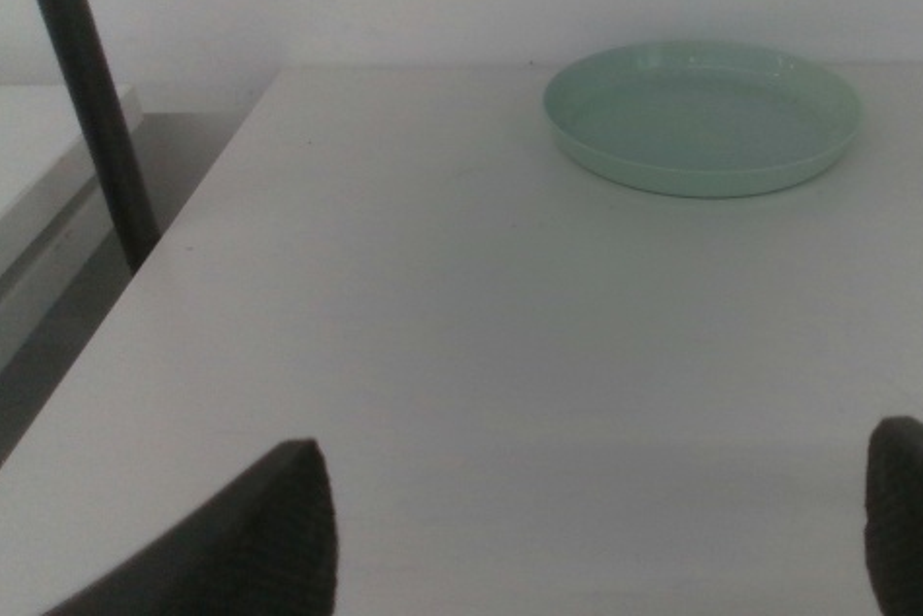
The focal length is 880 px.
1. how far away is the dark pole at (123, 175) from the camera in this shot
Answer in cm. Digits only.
42.4
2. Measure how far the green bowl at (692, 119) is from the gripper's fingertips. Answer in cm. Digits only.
44.7
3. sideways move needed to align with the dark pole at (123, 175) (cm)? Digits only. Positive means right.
-22.2
